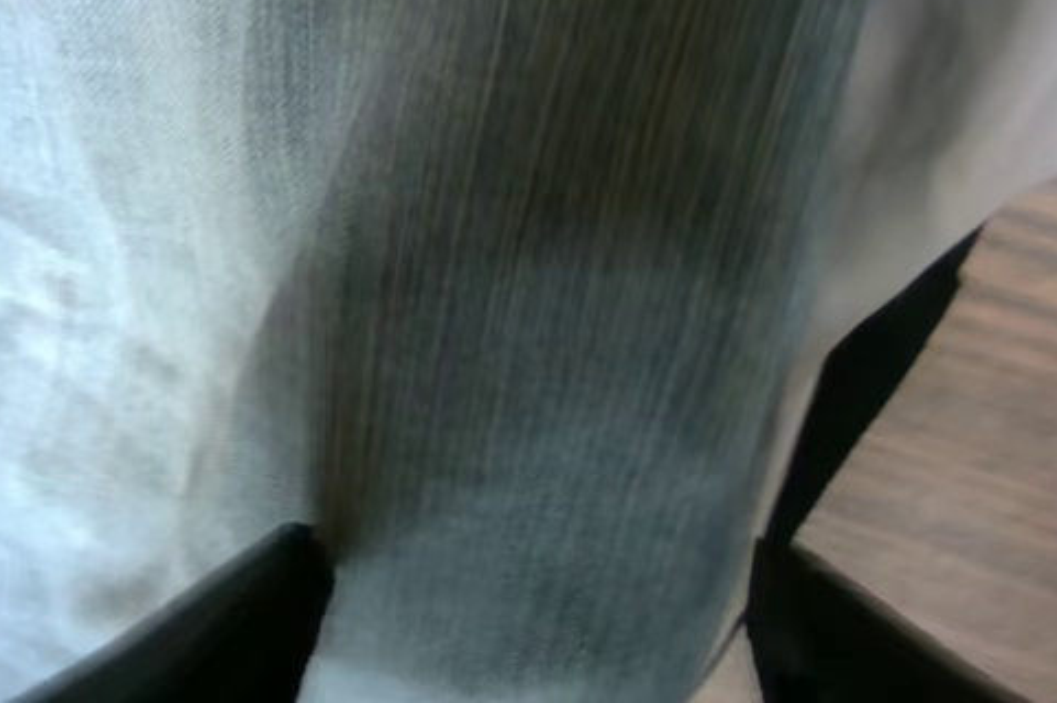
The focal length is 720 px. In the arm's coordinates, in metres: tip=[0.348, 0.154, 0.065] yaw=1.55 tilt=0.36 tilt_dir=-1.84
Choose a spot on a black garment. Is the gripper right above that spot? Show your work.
Black garment: pixel (888, 374)
Where the gripper would land: (538, 549)
Gap right in the image ≈ 0.049 m
Gap up in the image ≈ 0.004 m
Image right, in the arm's axes = (cos(yaw), sin(yaw)) = (cos(1.55), sin(1.55)) = (0.021, 1.000)
Image up, in the arm's axes = (-sin(yaw), cos(yaw)) = (-1.000, 0.021)
Move = gap right × image right + gap up × image up = 0.049 × (0.021, 1.000) + 0.004 × (-1.000, 0.021) = (-0.003, 0.049) m
Goal = tip + move = (0.348, 0.154) + (-0.003, 0.049) = (0.345, 0.203) m
Distance to move = √((-0.003)² + 0.049²) = 0.049 m
Lined up (within 0.02 m)? 0.049 ≥ 0.02, so no
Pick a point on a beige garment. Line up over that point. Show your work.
Beige garment: pixel (1031, 88)
Where the gripper would land: (538, 549)
Gap right in the image ≈ 0.052 m
Gap up in the image ≈ 0.060 m
Image right, in the arm's axes = (cos(yaw), sin(yaw)) = (cos(1.55), sin(1.55)) = (0.021, 1.000)
Image up, in the arm's axes = (-sin(yaw), cos(yaw)) = (-1.000, 0.021)
Move = gap right × image right + gap up × image up = 0.052 × (0.021, 1.000) + 0.060 × (-1.000, 0.021) = (-0.059, 0.053) m
Goal = tip + move = (0.348, 0.154) + (-0.059, 0.053) = (0.289, 0.207) m
Distance to move = √((-0.059)² + 0.053²) = 0.079 m
Lined up before the move (within 0.02 m)? 0.079 ≥ 0.02, so no
